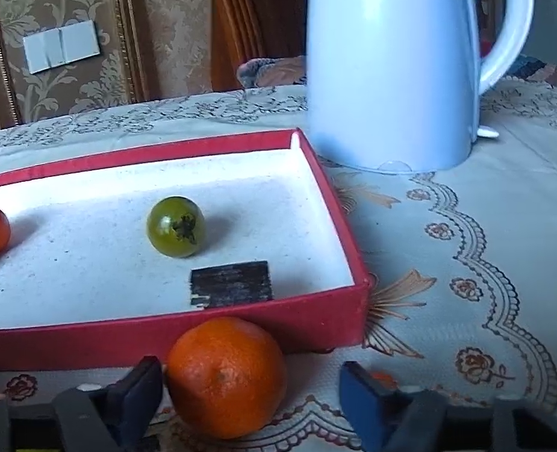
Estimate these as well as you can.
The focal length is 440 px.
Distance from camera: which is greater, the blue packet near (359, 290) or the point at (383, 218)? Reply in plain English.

I don't see the blue packet anywhere in the frame.

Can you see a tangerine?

Yes

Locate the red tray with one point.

(85, 339)

